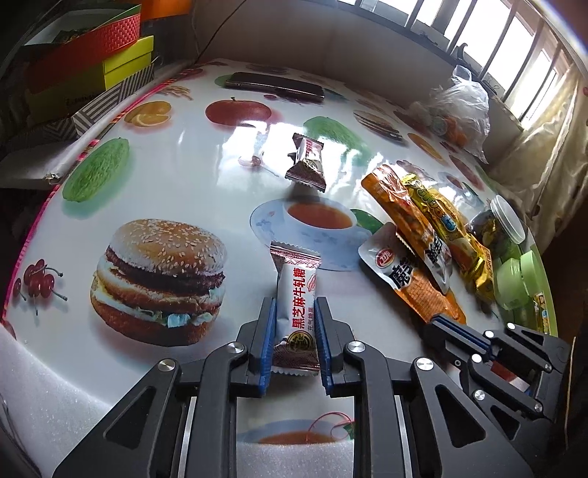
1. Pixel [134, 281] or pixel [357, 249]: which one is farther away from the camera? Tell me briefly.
Pixel [357, 249].
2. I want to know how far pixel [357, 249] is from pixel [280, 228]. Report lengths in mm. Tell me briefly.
It's about 60 mm.
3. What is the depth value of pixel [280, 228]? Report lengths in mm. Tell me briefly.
Roughly 161 mm from the viewpoint.
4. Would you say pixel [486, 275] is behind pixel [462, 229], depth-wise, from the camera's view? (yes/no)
No
